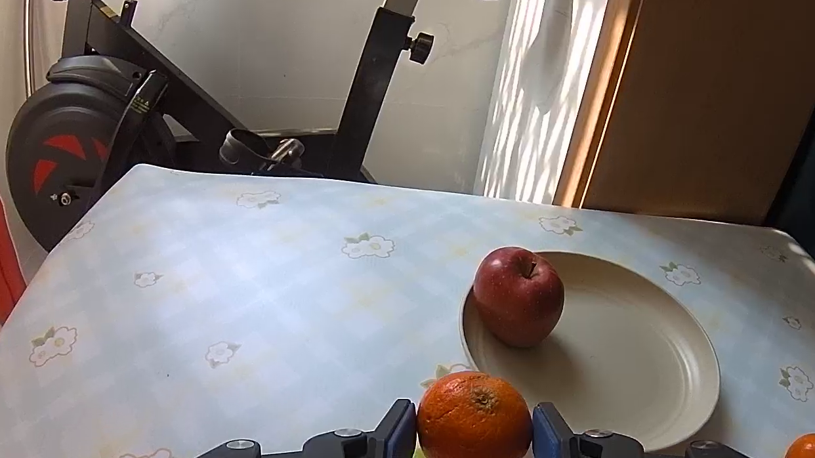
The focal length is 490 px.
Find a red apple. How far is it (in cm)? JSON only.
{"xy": [518, 291], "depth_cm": 31.2}
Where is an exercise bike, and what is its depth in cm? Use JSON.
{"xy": [95, 119], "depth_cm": 65.5}
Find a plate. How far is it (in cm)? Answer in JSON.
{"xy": [628, 362], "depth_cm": 35.0}
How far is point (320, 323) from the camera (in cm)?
33.7
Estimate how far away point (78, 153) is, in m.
0.686
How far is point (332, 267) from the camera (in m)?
0.385
